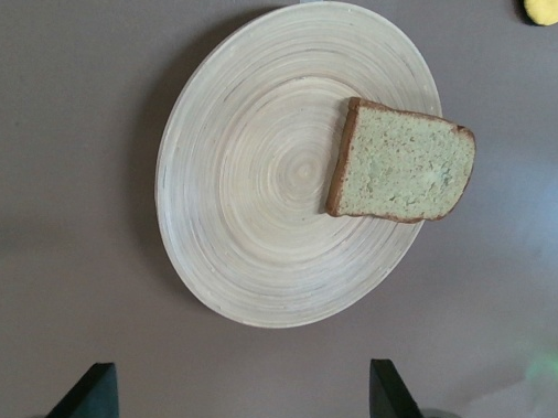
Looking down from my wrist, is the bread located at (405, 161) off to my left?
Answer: nope
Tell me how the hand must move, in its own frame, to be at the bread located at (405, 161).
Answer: The gripper should go 0.141 metres right, 0.085 metres up and 0.266 metres forward.
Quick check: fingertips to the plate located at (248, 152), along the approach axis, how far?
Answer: Looks like 0.225 metres.
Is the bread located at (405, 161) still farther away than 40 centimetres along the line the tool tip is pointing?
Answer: nope
